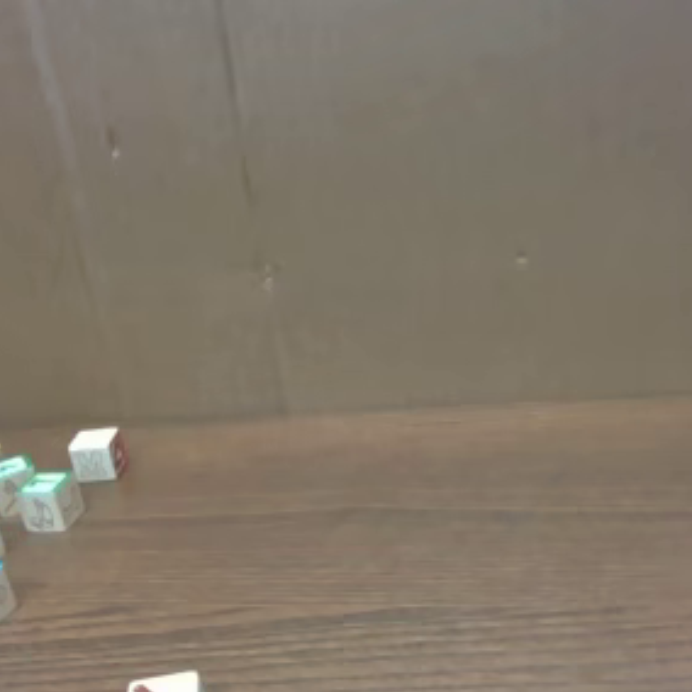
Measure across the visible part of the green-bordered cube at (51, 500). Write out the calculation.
True span ≈ 3.9 cm
Edge pixels: (20, 500), (81, 500)
Apparent span = 81 − 20 = 61 px
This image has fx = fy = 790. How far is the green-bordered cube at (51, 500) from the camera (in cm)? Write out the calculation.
Depth = focal length × true span / apparent span = 790 × 3.9 / 61 = 50.5 cm
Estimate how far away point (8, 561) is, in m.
0.501
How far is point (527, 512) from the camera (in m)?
0.474
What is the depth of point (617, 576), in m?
0.409
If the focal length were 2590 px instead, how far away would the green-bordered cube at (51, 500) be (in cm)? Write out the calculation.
Depth = focal length × true span / apparent span = 2590 × 3.9 / 61 = 165.6 cm
